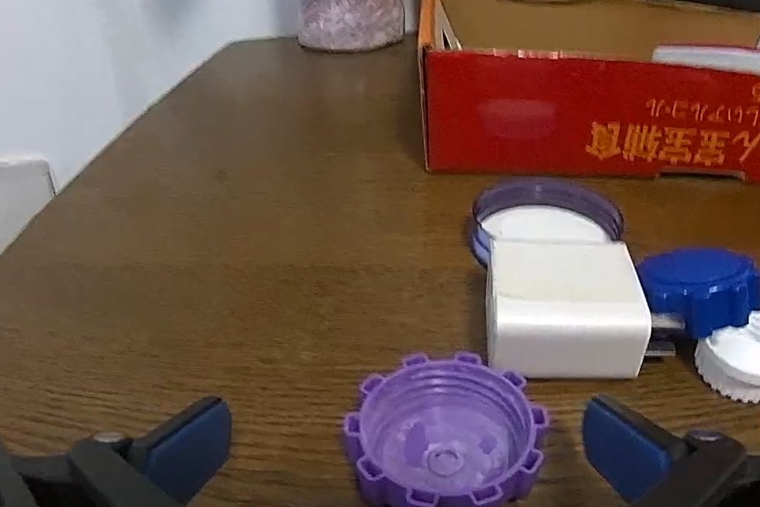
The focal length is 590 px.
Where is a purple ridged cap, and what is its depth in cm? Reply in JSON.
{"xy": [445, 453], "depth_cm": 14.7}
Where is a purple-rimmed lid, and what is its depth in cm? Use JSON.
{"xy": [546, 221], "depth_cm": 26.6}
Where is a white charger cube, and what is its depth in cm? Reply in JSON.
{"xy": [562, 316], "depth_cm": 17.5}
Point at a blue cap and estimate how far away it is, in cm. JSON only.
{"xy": [699, 284], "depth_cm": 18.1}
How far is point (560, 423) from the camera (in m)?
0.17
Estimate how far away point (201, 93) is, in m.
0.45
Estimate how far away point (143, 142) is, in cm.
37.5
